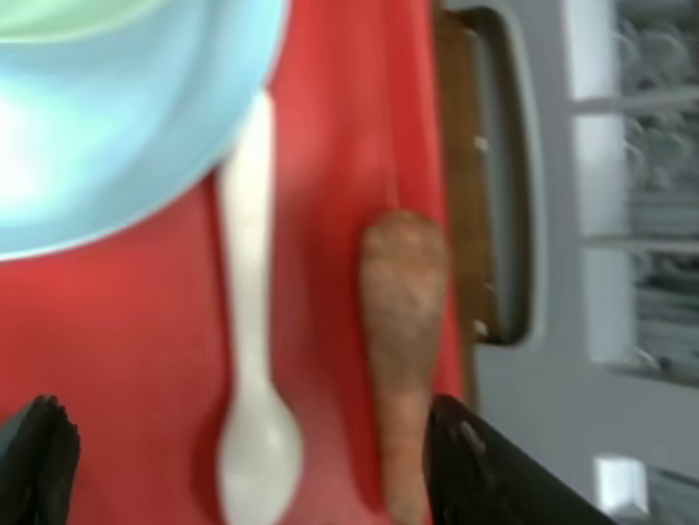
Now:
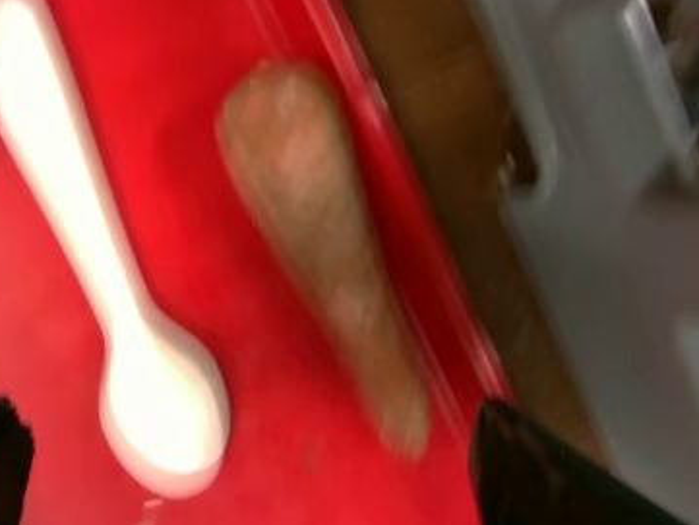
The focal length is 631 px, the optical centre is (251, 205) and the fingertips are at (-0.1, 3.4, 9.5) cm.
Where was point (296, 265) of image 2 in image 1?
[390, 368]
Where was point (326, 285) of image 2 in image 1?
[405, 388]
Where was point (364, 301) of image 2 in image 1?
[423, 405]
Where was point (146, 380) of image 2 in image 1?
[254, 439]
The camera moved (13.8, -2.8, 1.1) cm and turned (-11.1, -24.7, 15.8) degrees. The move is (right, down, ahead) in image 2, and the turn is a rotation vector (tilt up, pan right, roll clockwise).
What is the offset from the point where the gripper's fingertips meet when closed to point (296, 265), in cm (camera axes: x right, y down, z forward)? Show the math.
Match in image 1: (390, 368)
Lens distortion: small
Without the rotation = (390, 368) rotated by (11.1, 24.7, -15.8) degrees = (750, 169)
Disparity in x = 750 - 296 = 454 px
Pixels from centre = 750 - 251 = 499 px
Depth = (focal length * move right - pixels from centre * move ahead) / disparity = (631 * 13.8 - 499 * 1.1) / 454 = (8707.8 - 548.9) / 454 = 8158.9 / 454 = 18.0 cm
Right of the camera = (x - centre x) * depth / focal length = (296 - 251) * 18.0 / 631 = 1.3 cm
Down from the camera = (y - centre y) * depth / focal length = (265 - 205) * 18.0 / 631 = 1.7 cm
Offset = (right, down, depth) - fingertips = (1.3, 1.7, 18.0) - (-0.1, 3.4, 9.5) = (1.4, -1.7, 8.5) cm
Between the fingers? no
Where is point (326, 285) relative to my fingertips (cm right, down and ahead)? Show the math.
Match in image 1: (405, 388)
Lens distortion: small
Without the rotation = (405, 388) rotated by (11.1, 24.7, -15.8) degrees = (777, 188)
Disparity in x = 777 - 326 = 451 px
Pixels from centre = 777 - 251 = 526 px
Depth = (focal length * move right - pixels from centre * move ahead) / disparity = (631 * 13.8 - 526 * 1.1) / 451 = (8707.8 - 578.6) / 451 = 8129.2 / 451 = 18.0 cm
Right of the camera = (x - centre x) * depth / focal length = (326 - 251) * 18.0 / 631 = 2.1 cm
Down from the camera = (y - centre y) * depth / focal length = (285 - 205) * 18.0 / 631 = 2.3 cm
Offset = (right, down, depth) - fingertips = (2.1, 2.3, 18.0) - (-0.1, 3.4, 9.5) = (2.2, -1.1, 8.5) cm
Between the fingers? no
